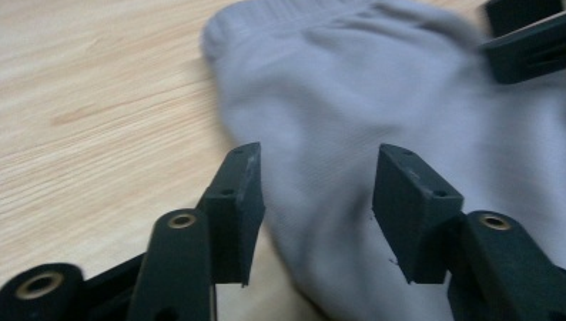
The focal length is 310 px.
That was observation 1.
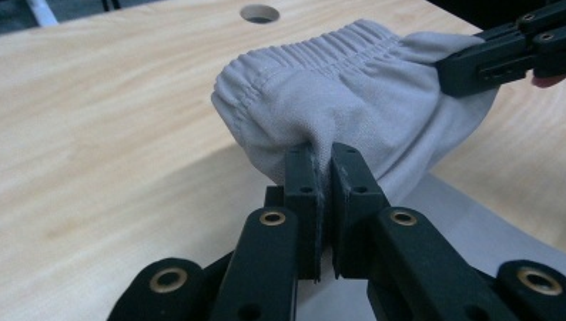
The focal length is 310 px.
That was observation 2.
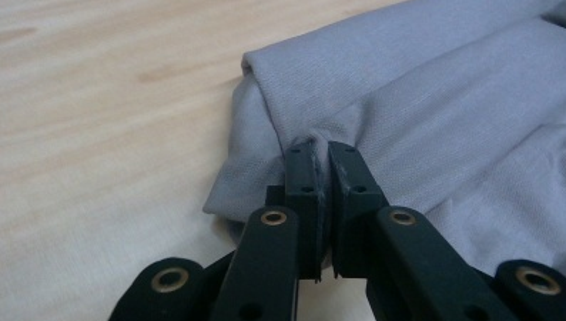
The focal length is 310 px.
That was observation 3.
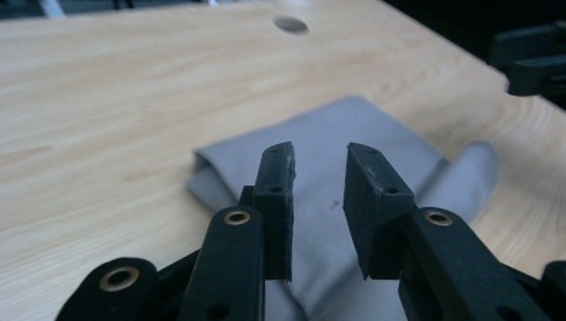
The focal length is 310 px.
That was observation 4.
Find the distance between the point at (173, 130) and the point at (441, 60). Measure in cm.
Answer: 40 centimetres
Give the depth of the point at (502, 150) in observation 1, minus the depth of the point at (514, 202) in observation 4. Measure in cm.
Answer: -16 centimetres
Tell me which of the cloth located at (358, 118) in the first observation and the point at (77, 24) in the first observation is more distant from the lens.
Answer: the point at (77, 24) in the first observation
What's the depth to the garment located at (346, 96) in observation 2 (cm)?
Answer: 12 centimetres
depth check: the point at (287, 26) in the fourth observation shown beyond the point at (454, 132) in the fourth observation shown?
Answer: yes
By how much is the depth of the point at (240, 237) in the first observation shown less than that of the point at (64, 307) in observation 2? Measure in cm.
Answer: 10 centimetres
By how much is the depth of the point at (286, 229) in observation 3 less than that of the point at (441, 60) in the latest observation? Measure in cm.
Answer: 39 centimetres
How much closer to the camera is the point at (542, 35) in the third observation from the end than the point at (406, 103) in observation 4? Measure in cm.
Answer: 21 centimetres
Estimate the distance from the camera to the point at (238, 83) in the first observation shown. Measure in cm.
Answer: 15 centimetres
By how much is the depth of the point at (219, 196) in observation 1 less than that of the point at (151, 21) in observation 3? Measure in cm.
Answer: 9 centimetres
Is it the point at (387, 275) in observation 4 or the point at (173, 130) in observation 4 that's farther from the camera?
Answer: the point at (173, 130) in observation 4
